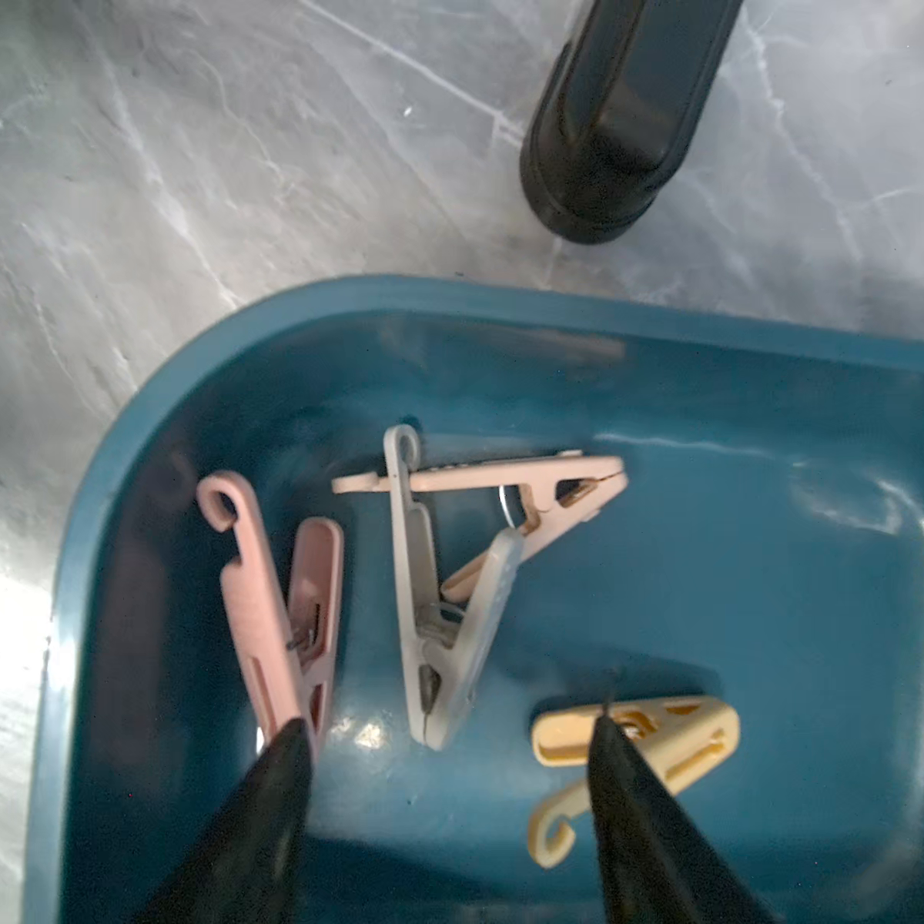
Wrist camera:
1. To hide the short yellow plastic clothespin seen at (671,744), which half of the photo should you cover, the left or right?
right
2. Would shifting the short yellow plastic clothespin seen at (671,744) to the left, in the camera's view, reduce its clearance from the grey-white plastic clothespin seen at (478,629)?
yes
